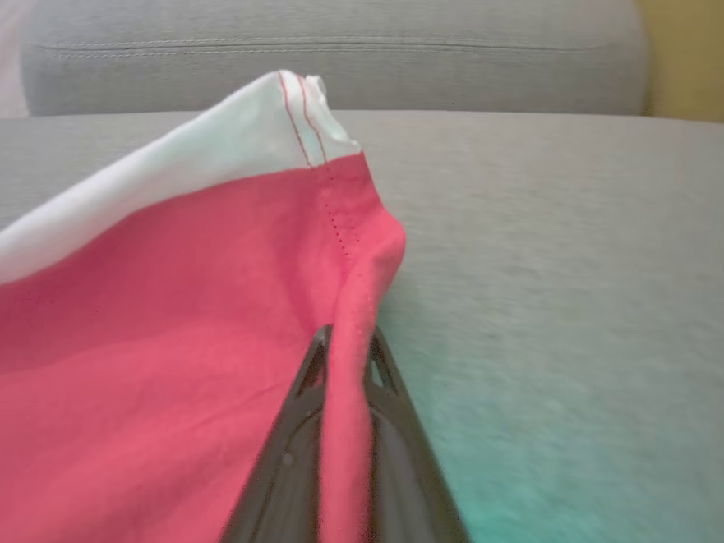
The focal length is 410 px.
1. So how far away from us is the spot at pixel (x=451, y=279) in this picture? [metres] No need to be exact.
about 0.14 m
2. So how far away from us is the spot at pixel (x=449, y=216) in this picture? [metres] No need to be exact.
about 0.16 m
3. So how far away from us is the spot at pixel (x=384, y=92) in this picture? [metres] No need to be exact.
about 0.33 m
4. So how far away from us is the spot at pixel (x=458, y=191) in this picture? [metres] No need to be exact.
about 0.17 m
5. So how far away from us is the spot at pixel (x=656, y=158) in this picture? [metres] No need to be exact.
about 0.19 m
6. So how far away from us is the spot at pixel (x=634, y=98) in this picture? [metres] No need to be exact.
about 0.34 m
